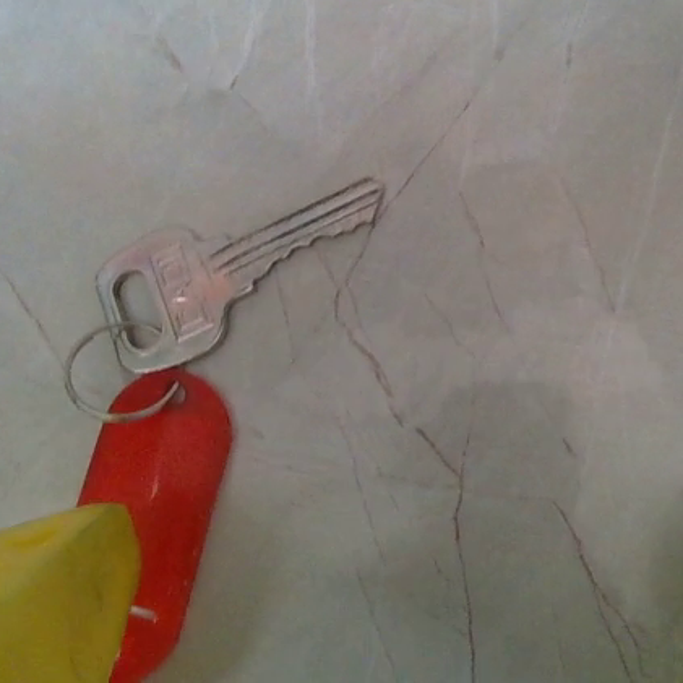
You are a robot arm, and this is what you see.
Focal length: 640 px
If rows were numbered upward starting from the bottom edge, which of the small key at (195, 276) or the red key at (159, 464) would be in a lower-numbered row?
1) the small key 2) the red key
Answer: 2)
Calling sorted(objects, key=lambda o: o.y) on pixel coordinates with y pointing down, which is last, the small key at (195, 276) or the red key at (159, 464)?
1) the red key 2) the small key
Answer: 1)
Suppose the image is cut down the middle and the two halves trade places. Would the small key at (195, 276) then sit in the right-hand half?
1) no 2) yes
Answer: 2)
